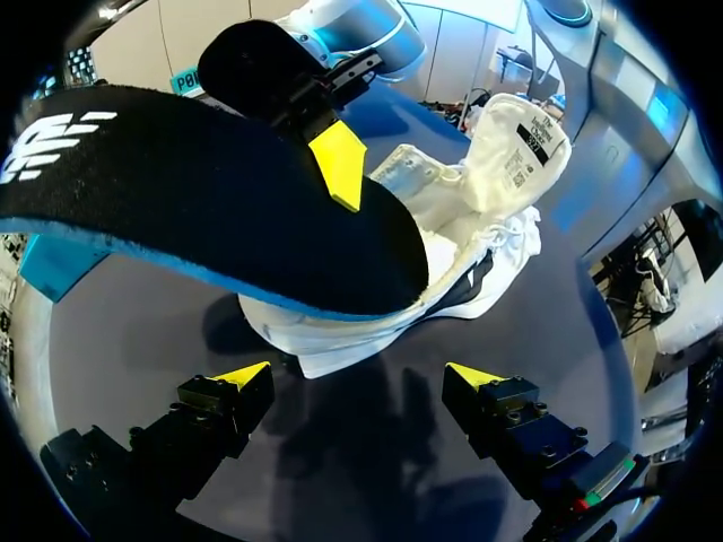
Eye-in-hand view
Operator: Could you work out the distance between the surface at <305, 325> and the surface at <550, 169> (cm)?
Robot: approx. 15.9 cm
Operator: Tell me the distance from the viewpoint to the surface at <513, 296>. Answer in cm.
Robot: approx. 21.8 cm
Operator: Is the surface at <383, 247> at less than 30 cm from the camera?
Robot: yes
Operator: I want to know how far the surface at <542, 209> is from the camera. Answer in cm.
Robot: approx. 29.1 cm
